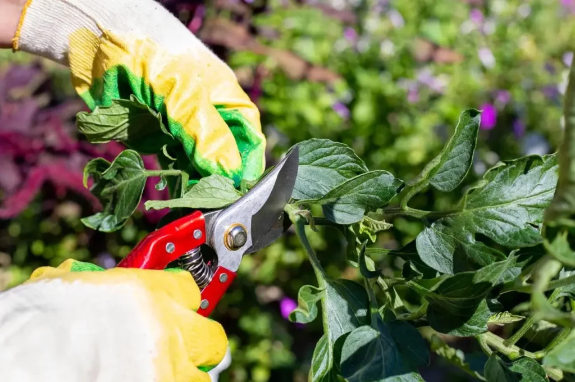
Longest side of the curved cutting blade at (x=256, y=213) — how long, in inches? 3.7 in
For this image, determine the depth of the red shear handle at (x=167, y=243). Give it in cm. 50.2 cm
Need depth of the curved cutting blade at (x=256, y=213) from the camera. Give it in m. 0.536 m
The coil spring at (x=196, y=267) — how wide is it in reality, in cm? 1.1 cm
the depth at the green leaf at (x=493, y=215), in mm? 472 mm
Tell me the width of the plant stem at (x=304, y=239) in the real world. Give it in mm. 5 mm
